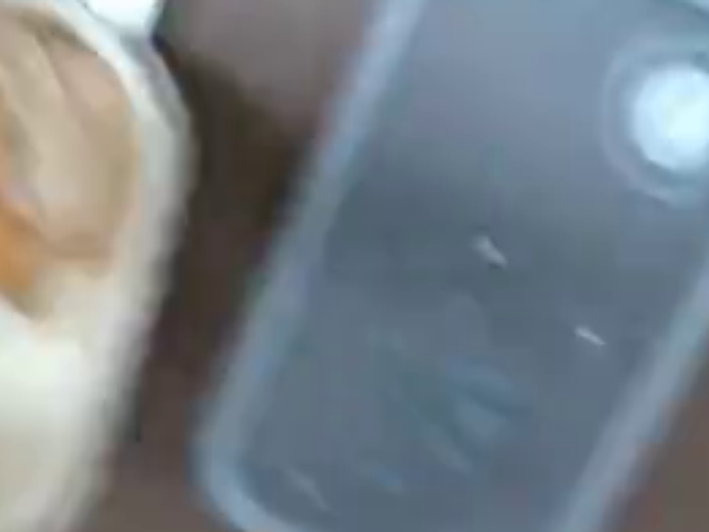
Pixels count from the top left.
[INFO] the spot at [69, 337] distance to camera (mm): 247
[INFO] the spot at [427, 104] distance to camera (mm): 274
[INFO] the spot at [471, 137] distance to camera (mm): 276
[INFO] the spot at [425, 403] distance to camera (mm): 297
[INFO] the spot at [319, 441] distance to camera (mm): 302
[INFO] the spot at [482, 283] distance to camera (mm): 287
